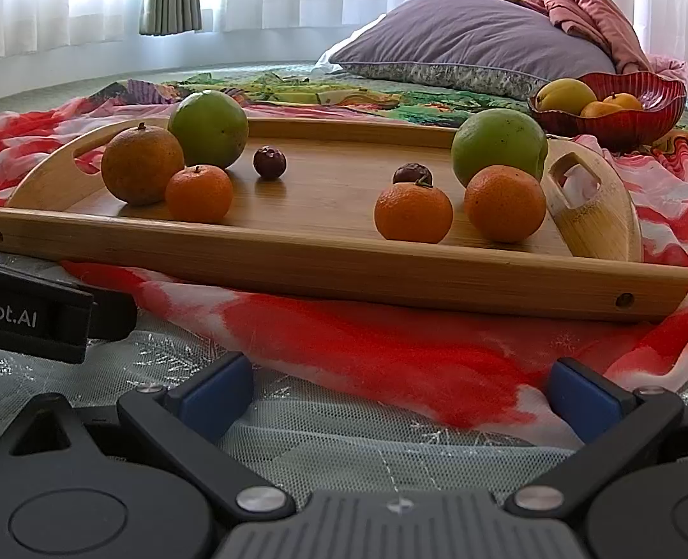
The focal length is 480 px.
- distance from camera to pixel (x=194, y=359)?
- 15.3 centimeters
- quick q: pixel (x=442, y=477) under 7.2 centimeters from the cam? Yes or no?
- No
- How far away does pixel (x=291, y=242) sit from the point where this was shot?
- 18.1 centimeters
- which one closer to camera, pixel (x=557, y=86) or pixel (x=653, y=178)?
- Pixel (x=653, y=178)
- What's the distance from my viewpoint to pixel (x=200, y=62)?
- 179.1 centimeters
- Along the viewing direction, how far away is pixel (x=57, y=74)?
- 125.8 centimeters
